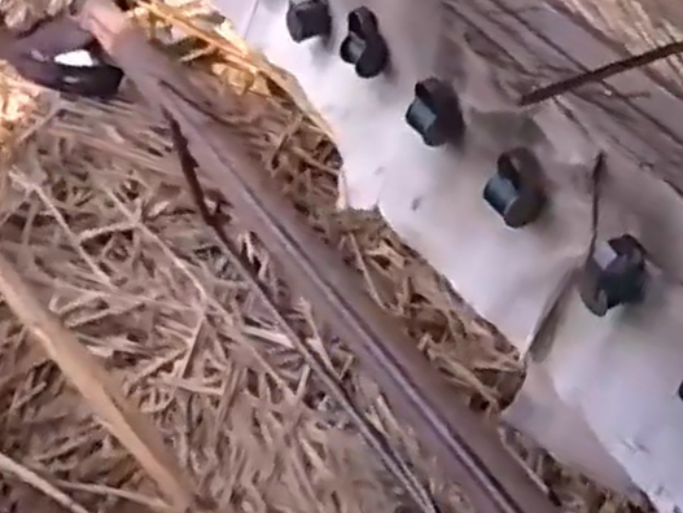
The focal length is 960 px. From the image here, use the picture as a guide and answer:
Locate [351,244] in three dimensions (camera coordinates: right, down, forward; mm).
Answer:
(20, -23, 1780)

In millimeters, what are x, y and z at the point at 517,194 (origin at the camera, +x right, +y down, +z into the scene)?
(182, -64, 985)

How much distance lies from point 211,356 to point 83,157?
1.574 feet

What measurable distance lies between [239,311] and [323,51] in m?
0.536

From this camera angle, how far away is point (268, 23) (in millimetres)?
1446

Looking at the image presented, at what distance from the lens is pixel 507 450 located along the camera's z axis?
4.761 ft

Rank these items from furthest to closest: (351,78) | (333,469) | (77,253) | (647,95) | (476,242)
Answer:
(77,253)
(333,469)
(351,78)
(476,242)
(647,95)

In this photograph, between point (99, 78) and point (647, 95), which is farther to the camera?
point (99, 78)

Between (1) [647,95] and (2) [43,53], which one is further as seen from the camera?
(2) [43,53]

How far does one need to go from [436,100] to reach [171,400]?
29.53 inches

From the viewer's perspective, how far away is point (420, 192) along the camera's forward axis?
3.968ft

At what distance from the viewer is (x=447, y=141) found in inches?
43.52

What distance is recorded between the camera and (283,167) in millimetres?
1833

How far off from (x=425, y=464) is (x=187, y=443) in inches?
14.85

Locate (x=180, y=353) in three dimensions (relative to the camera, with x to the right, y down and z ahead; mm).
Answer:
(-269, 162, 1641)

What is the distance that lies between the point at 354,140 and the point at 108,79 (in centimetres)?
83.4

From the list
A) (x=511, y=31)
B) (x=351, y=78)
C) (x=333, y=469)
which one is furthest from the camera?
(x=333, y=469)

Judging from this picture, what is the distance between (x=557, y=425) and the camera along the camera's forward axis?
1010 mm

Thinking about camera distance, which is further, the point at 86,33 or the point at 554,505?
the point at 86,33

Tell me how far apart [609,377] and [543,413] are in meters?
0.118

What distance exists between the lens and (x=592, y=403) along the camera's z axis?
96.5 centimetres

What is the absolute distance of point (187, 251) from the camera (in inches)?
70.41

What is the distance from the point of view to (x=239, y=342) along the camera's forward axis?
1.654m
